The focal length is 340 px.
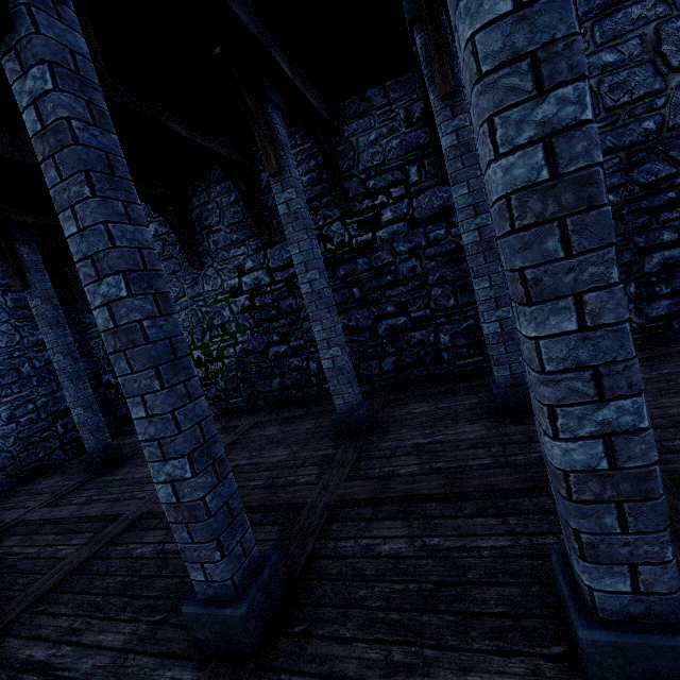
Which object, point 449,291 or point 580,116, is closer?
point 580,116

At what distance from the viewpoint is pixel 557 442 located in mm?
1508

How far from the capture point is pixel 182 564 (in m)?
3.49

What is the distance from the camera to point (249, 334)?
8719mm

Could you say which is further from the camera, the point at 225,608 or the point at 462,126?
the point at 462,126

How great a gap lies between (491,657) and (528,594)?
0.49 m

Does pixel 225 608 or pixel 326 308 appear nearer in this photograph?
pixel 225 608

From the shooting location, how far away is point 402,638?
2.16m

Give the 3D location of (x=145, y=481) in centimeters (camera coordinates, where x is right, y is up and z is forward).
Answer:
(-347, -253, 606)

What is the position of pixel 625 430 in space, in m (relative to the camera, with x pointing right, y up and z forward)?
(1.18, -0.37, 1.40)

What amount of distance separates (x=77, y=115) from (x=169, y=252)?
7597 millimetres

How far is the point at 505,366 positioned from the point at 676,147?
4708mm

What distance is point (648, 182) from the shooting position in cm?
544

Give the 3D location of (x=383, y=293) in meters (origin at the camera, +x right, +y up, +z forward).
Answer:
(0.90, 0.97, 7.11)

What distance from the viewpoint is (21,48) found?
194 centimetres

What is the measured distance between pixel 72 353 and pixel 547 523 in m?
8.96

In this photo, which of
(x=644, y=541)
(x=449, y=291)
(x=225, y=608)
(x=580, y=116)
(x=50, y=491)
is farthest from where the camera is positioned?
(x=50, y=491)

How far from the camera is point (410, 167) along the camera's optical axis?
6809mm

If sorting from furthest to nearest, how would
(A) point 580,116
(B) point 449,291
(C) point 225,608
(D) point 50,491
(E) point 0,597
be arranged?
(D) point 50,491 > (B) point 449,291 > (E) point 0,597 > (C) point 225,608 > (A) point 580,116

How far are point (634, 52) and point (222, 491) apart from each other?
843 centimetres

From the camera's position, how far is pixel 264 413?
8109 mm

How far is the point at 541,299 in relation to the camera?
55.6 inches

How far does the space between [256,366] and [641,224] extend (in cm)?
818
